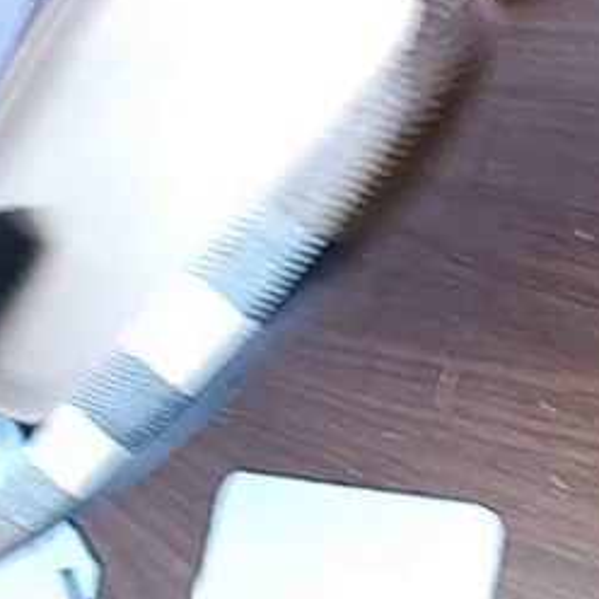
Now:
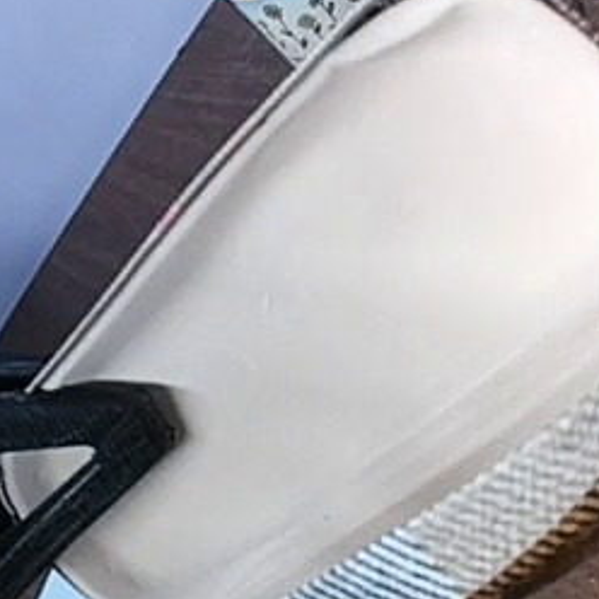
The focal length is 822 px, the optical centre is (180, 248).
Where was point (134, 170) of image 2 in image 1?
out of view
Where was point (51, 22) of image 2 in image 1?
out of view
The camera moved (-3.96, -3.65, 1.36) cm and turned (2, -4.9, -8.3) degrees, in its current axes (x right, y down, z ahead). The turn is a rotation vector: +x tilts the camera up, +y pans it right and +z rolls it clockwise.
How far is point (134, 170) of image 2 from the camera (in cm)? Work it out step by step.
Same point in image 1: out of view, so can't triangulate
Depth by eye ~ 65.7 cm
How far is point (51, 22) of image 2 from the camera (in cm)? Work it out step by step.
Same point in image 1: out of view, so can't triangulate
Depth by eye ~ 69.3 cm
